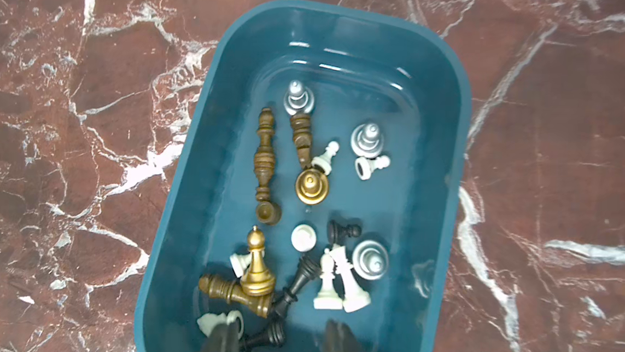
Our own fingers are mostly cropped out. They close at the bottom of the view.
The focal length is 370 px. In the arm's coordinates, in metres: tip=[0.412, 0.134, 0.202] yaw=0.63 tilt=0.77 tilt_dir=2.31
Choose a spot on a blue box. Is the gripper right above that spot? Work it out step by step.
Blue box: pixel (452, 126)
Going straight down, the gripper lands at: (305, 286)
Error right in the picture ≈ 0.094 m
Error up in the picture ≈ 0.092 m
Picture right, in the arm's axes = (cos(yaw), sin(yaw)) = (cos(0.63), sin(0.63)) = (0.808, 0.589)
Picture up, in the arm's axes = (-sin(yaw), cos(yaw)) = (-0.589, 0.808)
Move = error right × picture right + error up × picture up = 0.094 × (0.808, 0.589) + 0.092 × (-0.589, 0.808) = (0.022, 0.130) m
Target = tip + move = (0.412, 0.134) + (0.022, 0.130) = (0.434, 0.264) m
Length of the move = √(0.022² + 0.130²) = 0.132 m
Lined up (within 0.02 m)? 0.132 ≥ 0.02, so no
